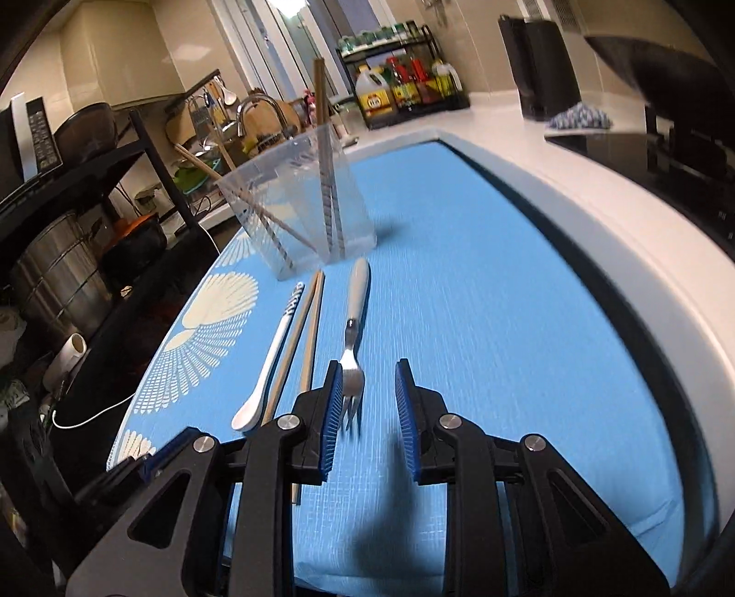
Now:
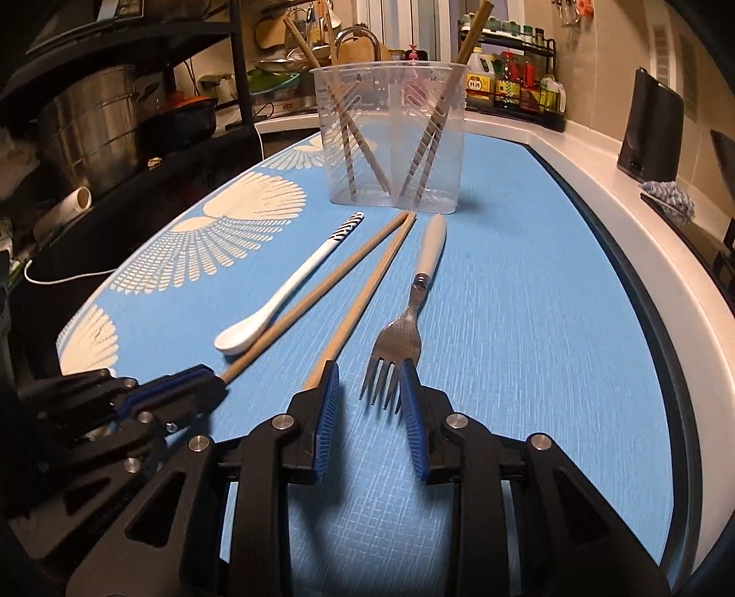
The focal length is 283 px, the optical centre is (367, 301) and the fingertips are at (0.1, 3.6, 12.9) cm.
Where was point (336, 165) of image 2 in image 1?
[268, 248]
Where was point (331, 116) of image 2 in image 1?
[246, 211]
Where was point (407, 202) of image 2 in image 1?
[336, 256]
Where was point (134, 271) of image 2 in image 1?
[148, 393]
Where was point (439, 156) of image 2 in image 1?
[342, 207]
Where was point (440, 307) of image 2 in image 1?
[373, 339]
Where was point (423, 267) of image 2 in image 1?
[351, 312]
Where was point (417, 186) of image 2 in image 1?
[337, 241]
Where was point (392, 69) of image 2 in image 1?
[278, 149]
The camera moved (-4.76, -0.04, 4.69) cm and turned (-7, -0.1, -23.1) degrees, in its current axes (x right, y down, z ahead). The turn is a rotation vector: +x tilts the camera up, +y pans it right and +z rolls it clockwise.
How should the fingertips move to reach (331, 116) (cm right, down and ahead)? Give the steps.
In image 1: (246, 211)
Lens distortion: too large to triangulate
Estimated depth ≈ 23.9 cm
Right of the camera ≈ -3.5 cm
Down from the camera ≈ -18.6 cm
Offset = (right, down, depth) - fingertips = (-3.5, -18.6, 23.9) - (0.1, 3.6, 12.9) = (-3.6, -22.2, 11.0) cm
Would closing now pinch that exact spot? no
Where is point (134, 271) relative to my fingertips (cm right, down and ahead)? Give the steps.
In image 1: (148, 393)
Lens distortion: too large to triangulate
Estimated depth ≈ 21.9 cm
Right of the camera ≈ -24.2 cm
Down from the camera ≈ -3.1 cm
Offset = (right, down, depth) - fingertips = (-24.2, -3.1, 21.9) - (0.1, 3.6, 12.9) = (-24.3, -6.7, 9.0) cm
Would closing now pinch that exact spot? no
